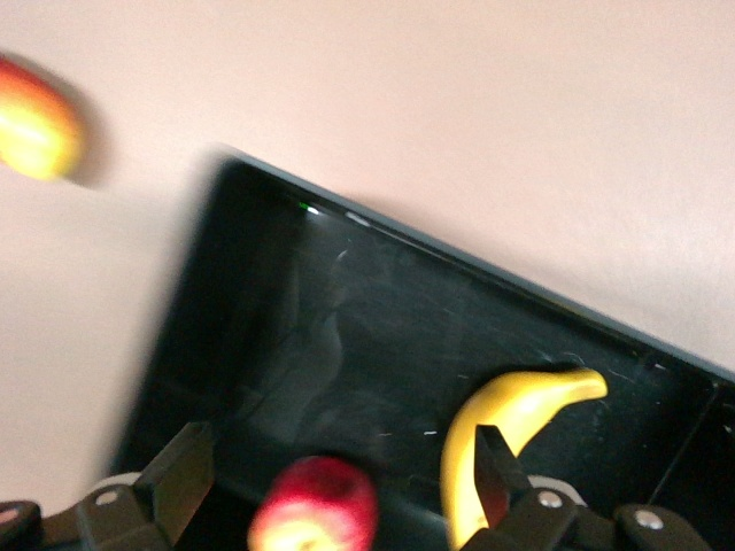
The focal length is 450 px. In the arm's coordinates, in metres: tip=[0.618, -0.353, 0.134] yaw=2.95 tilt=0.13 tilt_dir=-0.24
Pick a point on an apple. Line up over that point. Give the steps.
Apple: pixel (316, 505)
Spot straight below the gripper: (382, 355)
Offset right in the picture ≈ -0.034 m
Offset up in the picture ≈ -0.073 m
Picture right, in the arm's axes = (cos(yaw), sin(yaw)) = (cos(2.95), sin(2.95)) = (-0.982, 0.190)
Picture up, in the arm's axes = (-sin(yaw), cos(yaw)) = (-0.190, -0.982)
Move = offset right × picture right + offset up × picture up = -0.034 × (-0.982, 0.190) + (-0.073) × (-0.190, -0.982) = (0.047, 0.065) m
Goal = tip + move = (0.618, -0.353) + (0.047, 0.065) = (0.665, -0.288) m
Distance to move = √(0.047² + 0.065²) = 0.080 m
Lined up before the move (within 0.02 m)? 0.080 ≥ 0.02, so no
